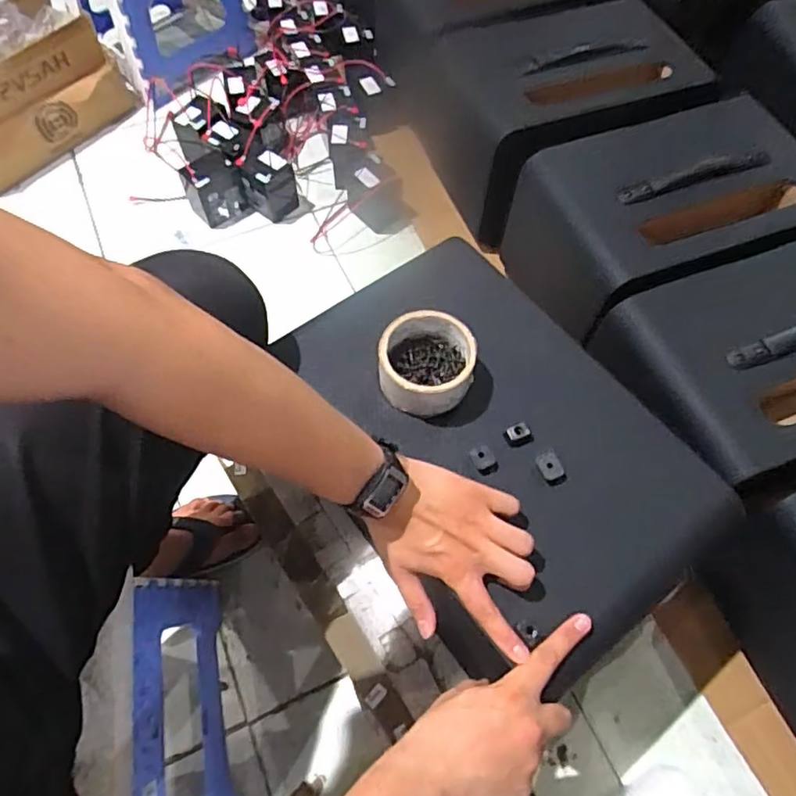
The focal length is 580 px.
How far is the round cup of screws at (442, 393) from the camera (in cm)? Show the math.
Opposite edges: (427, 309), (427, 418)
Actual size ~ 10.2 cm
Apparent size = 418 - 309 = 109 px
Depth = focal length * actual size / apparent size = 580 * 10.2 / 109 = 54.3 cm
